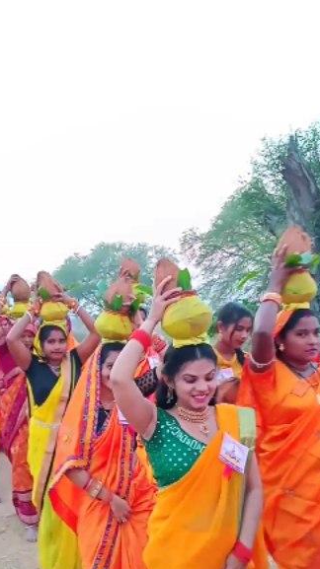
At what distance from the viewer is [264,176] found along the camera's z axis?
11.4m

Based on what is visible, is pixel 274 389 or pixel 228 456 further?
pixel 274 389

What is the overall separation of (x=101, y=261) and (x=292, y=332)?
26.7 m

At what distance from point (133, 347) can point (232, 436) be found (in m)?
0.52

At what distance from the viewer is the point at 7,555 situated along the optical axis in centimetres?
512

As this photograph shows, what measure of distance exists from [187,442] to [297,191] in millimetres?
7174

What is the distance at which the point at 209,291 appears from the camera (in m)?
13.9

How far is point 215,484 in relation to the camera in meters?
2.36

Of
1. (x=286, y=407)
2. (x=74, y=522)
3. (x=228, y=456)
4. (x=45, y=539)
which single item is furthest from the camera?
(x=45, y=539)

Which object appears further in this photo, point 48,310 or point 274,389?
point 48,310

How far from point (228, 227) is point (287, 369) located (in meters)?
9.92

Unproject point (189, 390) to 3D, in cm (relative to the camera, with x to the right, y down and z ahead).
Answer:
(11, 42, 244)

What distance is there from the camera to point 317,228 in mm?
9731

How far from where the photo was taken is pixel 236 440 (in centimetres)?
241

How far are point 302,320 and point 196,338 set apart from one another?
773 mm

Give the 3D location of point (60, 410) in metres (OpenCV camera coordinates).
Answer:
(-0.72, 0.92, 4.47)

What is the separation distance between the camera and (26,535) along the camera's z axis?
5519 millimetres

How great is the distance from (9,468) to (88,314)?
4246 millimetres

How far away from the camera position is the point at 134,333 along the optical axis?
2451 millimetres

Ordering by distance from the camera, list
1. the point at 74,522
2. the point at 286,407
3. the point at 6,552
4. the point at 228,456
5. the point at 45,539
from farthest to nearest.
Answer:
1. the point at 6,552
2. the point at 45,539
3. the point at 74,522
4. the point at 286,407
5. the point at 228,456

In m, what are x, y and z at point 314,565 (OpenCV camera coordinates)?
(0.71, 1.29, 2.80)

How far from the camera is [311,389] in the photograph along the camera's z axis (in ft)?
9.82

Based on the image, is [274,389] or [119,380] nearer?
[119,380]
